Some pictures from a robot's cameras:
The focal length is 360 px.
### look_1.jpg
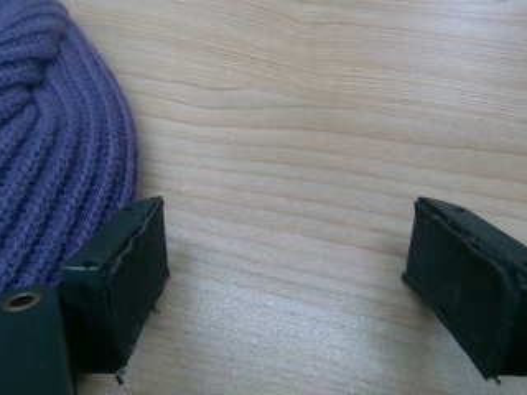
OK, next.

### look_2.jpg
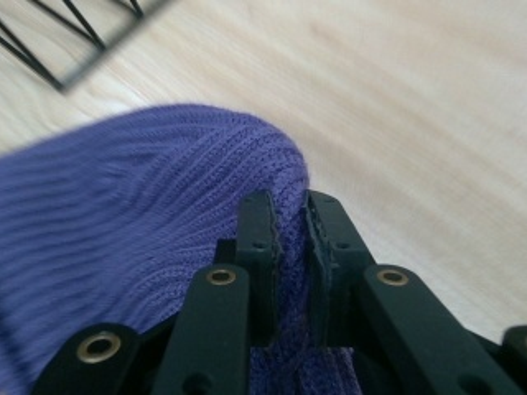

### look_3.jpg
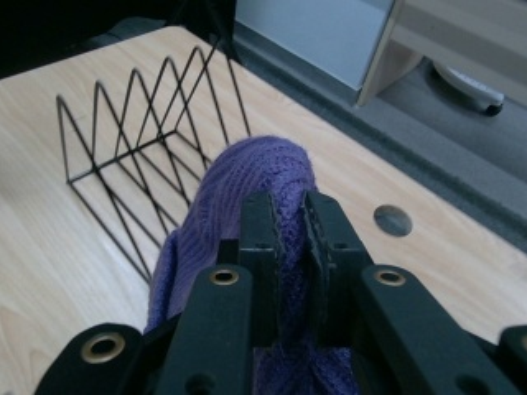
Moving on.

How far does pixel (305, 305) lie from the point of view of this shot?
9.3 cm
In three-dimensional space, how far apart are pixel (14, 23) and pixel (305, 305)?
165.6 cm
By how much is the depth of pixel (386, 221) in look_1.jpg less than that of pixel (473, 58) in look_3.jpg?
108.6 cm
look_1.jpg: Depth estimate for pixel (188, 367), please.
9.2 cm
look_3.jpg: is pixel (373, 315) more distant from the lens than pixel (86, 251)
no
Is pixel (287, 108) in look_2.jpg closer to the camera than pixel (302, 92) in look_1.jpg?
no
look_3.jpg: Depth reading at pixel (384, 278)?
7.2 cm
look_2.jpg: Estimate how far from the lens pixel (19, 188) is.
16.9 cm
